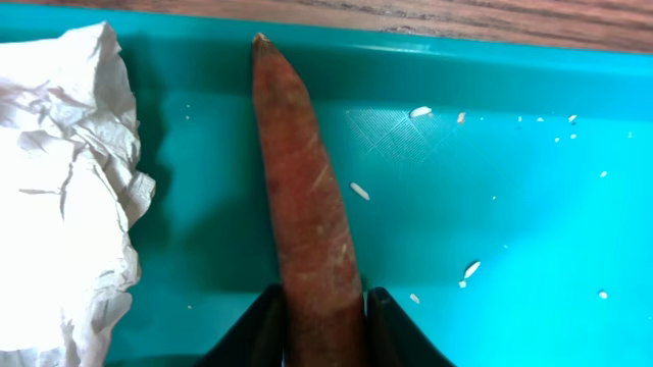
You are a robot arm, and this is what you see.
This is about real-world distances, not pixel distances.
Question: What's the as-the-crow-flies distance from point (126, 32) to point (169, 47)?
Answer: 0.4 inches

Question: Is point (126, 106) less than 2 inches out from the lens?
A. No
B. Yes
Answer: A

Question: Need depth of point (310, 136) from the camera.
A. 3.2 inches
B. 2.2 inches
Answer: A

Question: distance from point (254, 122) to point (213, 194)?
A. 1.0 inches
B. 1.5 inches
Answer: A

